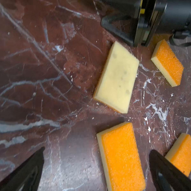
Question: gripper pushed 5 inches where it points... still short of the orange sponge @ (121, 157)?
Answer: no

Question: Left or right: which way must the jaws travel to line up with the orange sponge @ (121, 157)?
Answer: right

